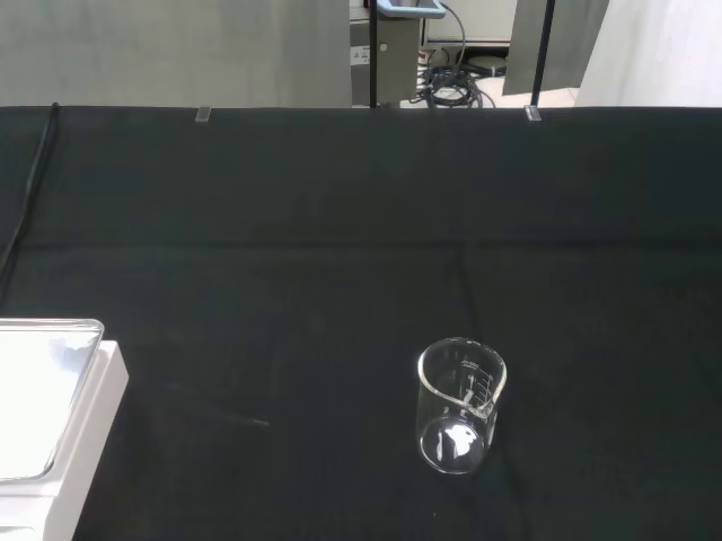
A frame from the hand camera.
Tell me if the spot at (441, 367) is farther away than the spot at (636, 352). No
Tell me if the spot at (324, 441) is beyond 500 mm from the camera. Yes
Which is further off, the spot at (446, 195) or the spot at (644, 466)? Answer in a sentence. The spot at (446, 195) is farther.
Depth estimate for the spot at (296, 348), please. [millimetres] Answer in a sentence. I'd estimate 681 mm.
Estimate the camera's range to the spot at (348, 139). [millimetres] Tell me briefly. Close to 990 mm.
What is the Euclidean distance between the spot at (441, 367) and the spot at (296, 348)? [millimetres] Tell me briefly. 166 mm or so.
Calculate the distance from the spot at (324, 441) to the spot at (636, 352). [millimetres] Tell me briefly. Best guess: 320 mm.
